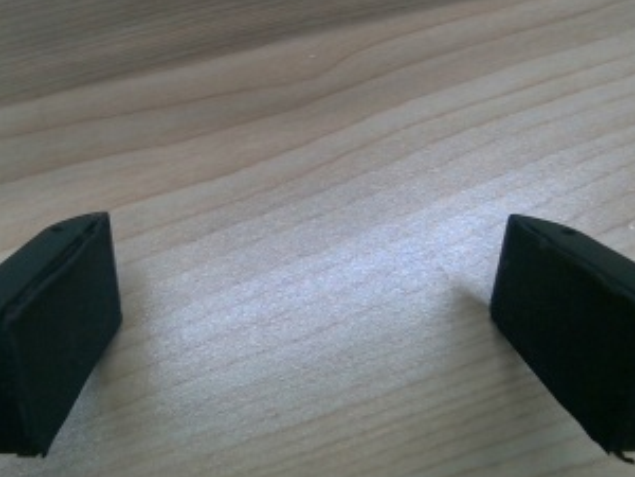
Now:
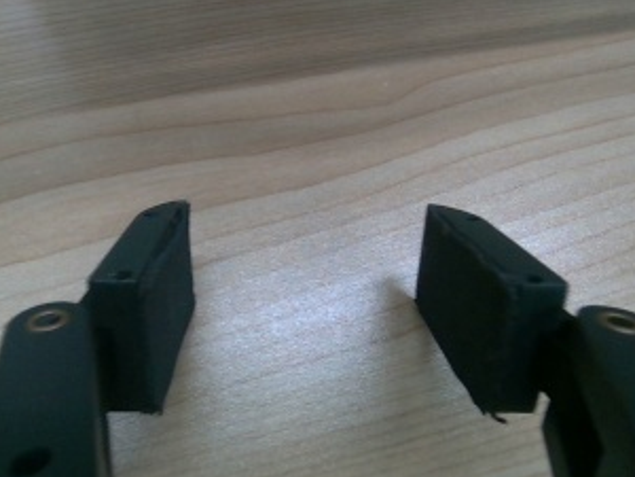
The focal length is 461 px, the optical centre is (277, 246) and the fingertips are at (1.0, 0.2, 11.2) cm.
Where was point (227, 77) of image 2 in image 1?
[140, 62]
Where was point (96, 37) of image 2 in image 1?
out of view
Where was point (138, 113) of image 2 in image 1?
[42, 109]
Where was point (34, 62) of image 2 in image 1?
out of view
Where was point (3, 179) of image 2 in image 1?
out of view
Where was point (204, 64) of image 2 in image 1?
[114, 50]
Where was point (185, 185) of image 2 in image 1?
[91, 185]
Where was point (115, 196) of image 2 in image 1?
[17, 202]
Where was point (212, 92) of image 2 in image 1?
[123, 79]
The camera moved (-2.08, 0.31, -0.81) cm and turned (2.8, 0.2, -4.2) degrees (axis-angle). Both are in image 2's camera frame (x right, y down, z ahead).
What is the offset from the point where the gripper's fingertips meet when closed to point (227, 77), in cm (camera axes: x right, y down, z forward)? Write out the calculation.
Same point in image 1: (140, 62)
Lens distortion: small
Corrected for the turn = (140, 62) rotated by (-2.8, -0.2, 4.2) degrees = (154, 78)
Shift in x = 154 - 227 = -73 px
Pixels from centre = 154 - 277 = -123 px
Depth = (focal length * move right - pixels from centre * move ahead) / shift = (461 * (-2.08) - (-123) * (-0.81)) / (-73) = (-958.88 - 99.63) / (-73) = -1058.51 / (-73) = 14.5 cm
Right of the camera = (x - centre x) * depth / focal length = (227 - 277) * 14.5 / 461 = -1.6 cm
Down from the camera = (y - centre y) * depth / focal length = (77 - 246) * 14.5 / 461 = -5.3 cm
Offset = (right, down, depth) - fingertips = (-1.6, -5.3, 14.5) - (1.0, 0.2, 11.2) = (-2.6, -5.5, 3.3) cm
Between the fingers? no
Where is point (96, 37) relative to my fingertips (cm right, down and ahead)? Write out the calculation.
Same point in image 1: out of view, so can't triangulate
Depth ≈ 14.6 cm
Right of the camera = (x - centre x) * depth / focal length = (96 - 277) * 14.6 / 461 = -5.7 cm
Down from the camera = (y - centre y) * depth / focal length = (37 - 246) * 14.6 / 461 = -6.6 cm
Offset = (right, down, depth) - fingertips = (-5.7, -6.6, 14.6) - (1.0, 0.2, 11.2) = (-6.7, -6.8, 3.4) cm
Between the fingers? no
